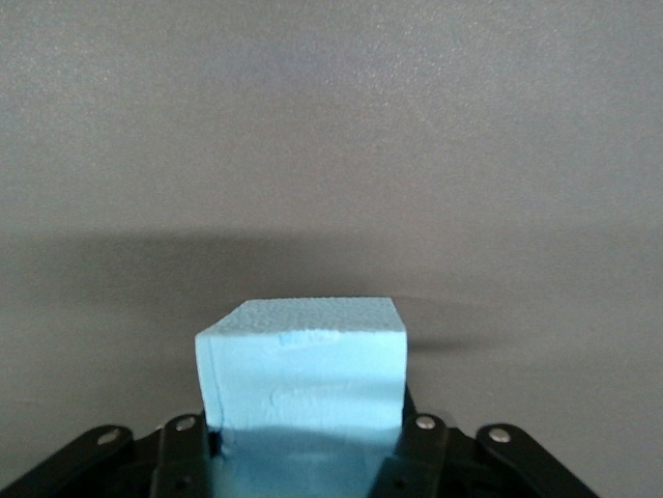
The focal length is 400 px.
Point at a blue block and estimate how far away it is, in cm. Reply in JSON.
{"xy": [303, 376], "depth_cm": 10.9}
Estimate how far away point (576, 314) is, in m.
0.175
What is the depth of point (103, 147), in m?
0.157
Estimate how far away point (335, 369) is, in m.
0.109
